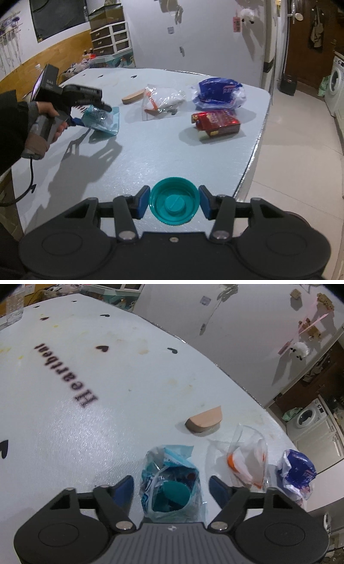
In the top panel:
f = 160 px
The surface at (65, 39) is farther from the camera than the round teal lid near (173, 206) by 91.1 centimetres.
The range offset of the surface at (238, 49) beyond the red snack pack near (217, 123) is 49.3 centimetres.
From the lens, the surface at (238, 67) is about 87.1 centimetres away.
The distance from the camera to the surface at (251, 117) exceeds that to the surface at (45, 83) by 14.7 centimetres.
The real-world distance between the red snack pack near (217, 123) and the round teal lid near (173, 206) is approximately 20.9 centimetres.
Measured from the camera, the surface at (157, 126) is 35.0 centimetres away.
